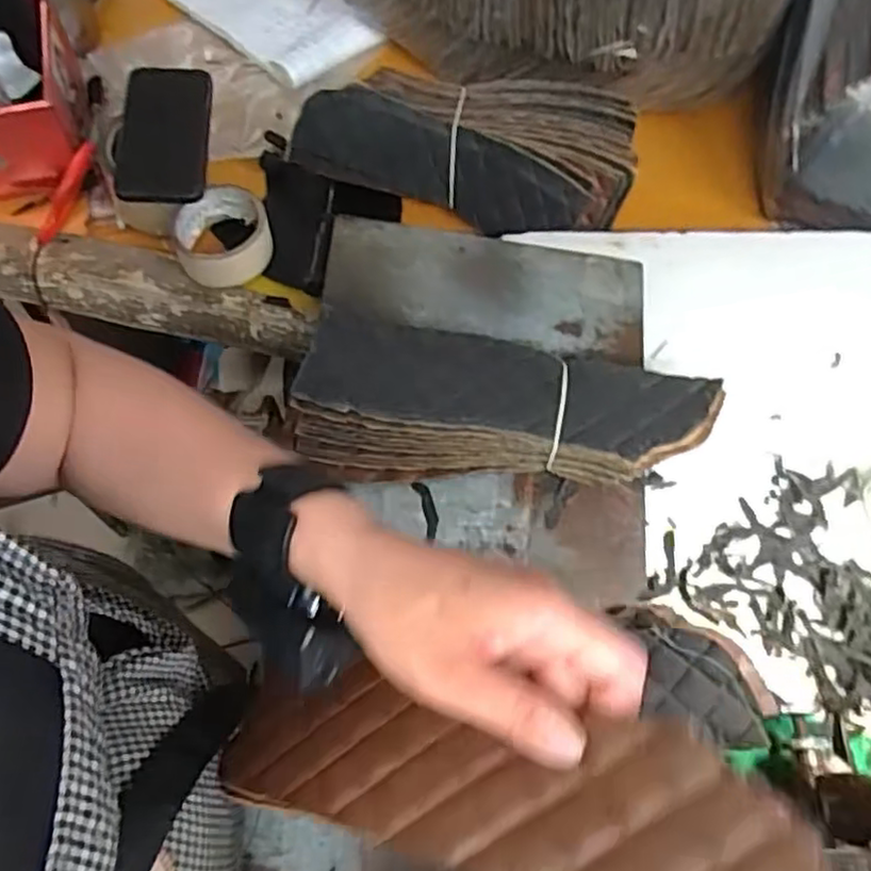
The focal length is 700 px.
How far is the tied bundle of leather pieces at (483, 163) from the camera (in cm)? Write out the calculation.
Opposite edges: (288, 142), (634, 168)
Physical span ≈ 31.8 cm
Span in the image = √((634 − 288)² + (168 − 142)²) = 347 px
Depth = focal length × physical span / span in the image = 700 × 31.8 / 347 = 64.1 cm
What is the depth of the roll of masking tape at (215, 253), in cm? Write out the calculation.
Opposite edges: (223, 186), (223, 289)
Physical span ≈ 9.5 cm
Span in the image = 289 − 186 = 103 px
Depth = focal length × physical span / span in the image = 700 × 9.5 / 103 = 64.6 cm
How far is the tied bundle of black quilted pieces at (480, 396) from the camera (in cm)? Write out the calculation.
Opposite edges: (296, 377), (699, 445)
Physical span ≈ 28.7 cm
Span in the image = √((699 − 296)² + (445 − 377)²) = 409 px
Depth = focal length × physical span / span in the image = 700 × 28.7 / 409 = 49.1 cm
